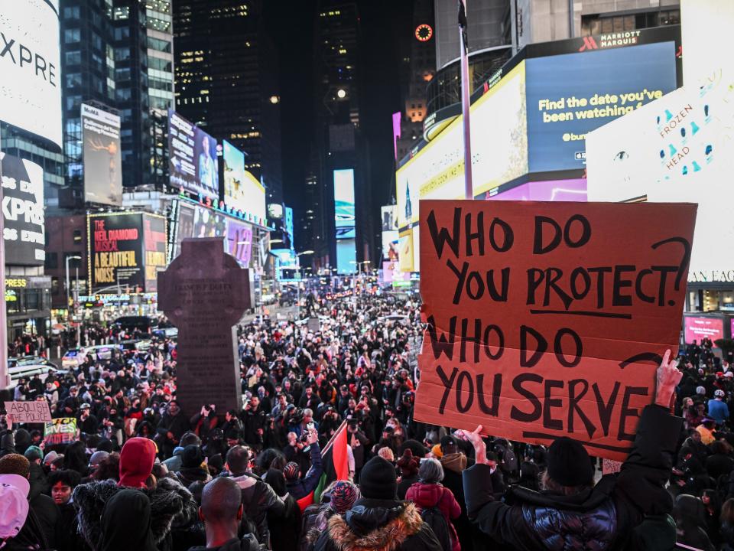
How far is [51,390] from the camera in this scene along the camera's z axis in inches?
570

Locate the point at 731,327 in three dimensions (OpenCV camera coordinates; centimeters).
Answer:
(1311, 188, 1922)

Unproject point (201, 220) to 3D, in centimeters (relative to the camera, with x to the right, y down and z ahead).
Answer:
(-1945, -642, 6275)

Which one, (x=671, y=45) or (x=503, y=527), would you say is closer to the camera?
(x=503, y=527)

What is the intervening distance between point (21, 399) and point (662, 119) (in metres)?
22.7

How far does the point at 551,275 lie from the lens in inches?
134

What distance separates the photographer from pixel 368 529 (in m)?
2.72

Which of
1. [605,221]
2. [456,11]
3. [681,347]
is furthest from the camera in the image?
[456,11]

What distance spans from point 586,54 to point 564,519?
109ft

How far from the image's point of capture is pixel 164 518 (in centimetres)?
344

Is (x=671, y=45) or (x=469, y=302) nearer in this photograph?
(x=469, y=302)

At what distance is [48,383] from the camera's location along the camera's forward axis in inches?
597

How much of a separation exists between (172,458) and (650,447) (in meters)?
5.22

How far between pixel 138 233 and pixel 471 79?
121 ft

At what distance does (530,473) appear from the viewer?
530cm

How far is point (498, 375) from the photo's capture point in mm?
3334

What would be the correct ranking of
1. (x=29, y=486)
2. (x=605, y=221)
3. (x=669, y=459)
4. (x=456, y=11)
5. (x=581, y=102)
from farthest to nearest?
(x=456, y=11) → (x=581, y=102) → (x=29, y=486) → (x=605, y=221) → (x=669, y=459)

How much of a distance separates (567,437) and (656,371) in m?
0.63

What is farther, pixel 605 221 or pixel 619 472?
pixel 605 221

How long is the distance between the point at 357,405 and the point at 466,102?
6038mm

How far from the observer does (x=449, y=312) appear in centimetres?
354

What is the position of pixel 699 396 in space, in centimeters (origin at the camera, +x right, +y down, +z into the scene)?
(626, 227, 1006)

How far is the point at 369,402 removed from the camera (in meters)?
10.7
